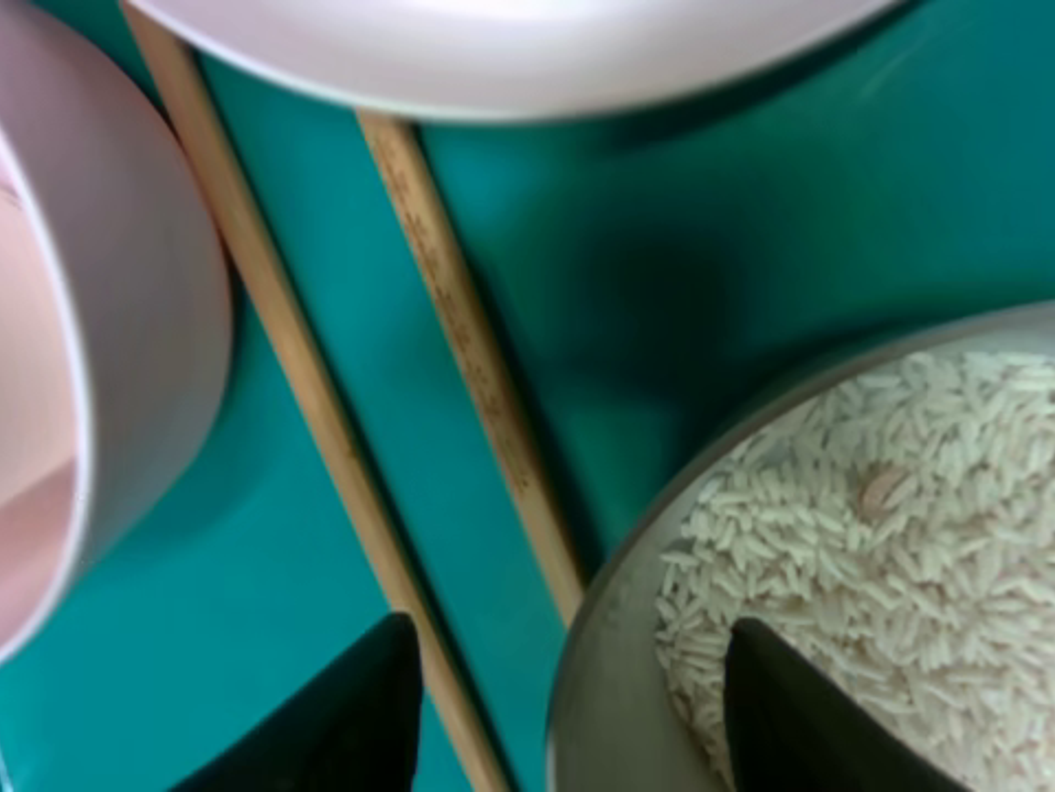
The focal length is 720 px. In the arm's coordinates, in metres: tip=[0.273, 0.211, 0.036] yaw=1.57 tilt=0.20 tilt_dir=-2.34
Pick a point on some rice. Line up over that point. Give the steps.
Rice: at (950, 526)
Where the gripper would land: (601, 519)
Error right in the image ≈ 0.055 m
Error up in the image ≈ 0.010 m
Image right, in the arm's axes = (cos(yaw), sin(yaw)) = (cos(1.57), sin(1.57)) = (0.001, 1.000)
Image up, in the arm's axes = (-sin(yaw), cos(yaw)) = (-1.000, 0.001)
Move = error right * image right + error up * image up = 0.055 * (0.001, 1.000) + 0.010 * (-1.000, 0.001) = (-0.010, 0.055) m
Target = tip + move = (0.273, 0.211) + (-0.010, 0.055) = (0.263, 0.266) m
Distance to move = sqrt((-0.010)^2 + 0.055^2) = 0.056 m
Lined up to begin with (within 0.02 m)? 0.056 >= 0.02, so no
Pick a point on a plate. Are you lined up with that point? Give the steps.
Plate: at (427, 58)
Where the gripper would land: (601, 519)
Error right in the image ≈ -0.026 m
Error up in the image ≈ 0.078 m
Image right, in the arm's axes = (cos(yaw), sin(yaw)) = (cos(1.57), sin(1.57)) = (0.001, 1.000)
Image up, in the arm's axes = (-sin(yaw), cos(yaw)) = (-1.000, 0.001)
Move = error right * image right + error up * image up = -0.026 * (0.001, 1.000) + 0.078 * (-1.000, 0.001) = (-0.078, -0.026) m
Target = tip + move = (0.273, 0.211) + (-0.078, -0.026) = (0.195, 0.185) m
Distance to move = sqrt((-0.078)^2 + (-0.026)^2) = 0.082 m
Lined up (within 0.02 m)? 0.082 >= 0.02, so no
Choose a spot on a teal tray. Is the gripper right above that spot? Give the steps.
Teal tray: at (1012, 155)
Where the gripper would land: (601, 519)
Error right in the image ≈ 0.060 m
Error up in the image ≈ 0.065 m
Image right, in the arm's axes = (cos(yaw), sin(yaw)) = (cos(1.57), sin(1.57)) = (0.001, 1.000)
Image up, in the arm's axes = (-sin(yaw), cos(yaw)) = (-1.000, 0.001)
Move = error right * image right + error up * image up = 0.060 * (0.001, 1.000) + 0.065 * (-1.000, 0.001) = (-0.065, 0.060) m
Target = tip + move = (0.273, 0.211) + (-0.065, 0.060) = (0.208, 0.271) m
Distance to move = sqrt((-0.065)^2 + 0.060^2) = 0.088 m
Lined up (within 0.02 m)? 0.088 >= 0.02, so no
